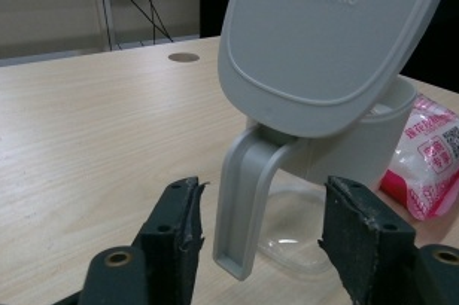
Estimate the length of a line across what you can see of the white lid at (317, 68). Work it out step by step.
Real size ≈ 6.5 cm
Edges: (219, 68), (400, 68)
Size in the image = 400 - 219 = 181 px
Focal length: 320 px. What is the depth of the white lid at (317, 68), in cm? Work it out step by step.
Distance from the camera = focal length × real size / size in the image = 320 × 6.5 / 181 = 11.5 cm
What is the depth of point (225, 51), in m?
0.125
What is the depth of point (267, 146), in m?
0.135
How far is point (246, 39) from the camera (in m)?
0.119
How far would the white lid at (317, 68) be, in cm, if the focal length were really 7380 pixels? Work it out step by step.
Distance from the camera = focal length × real size / size in the image = 7380 × 6.5 / 181 = 265.0 cm
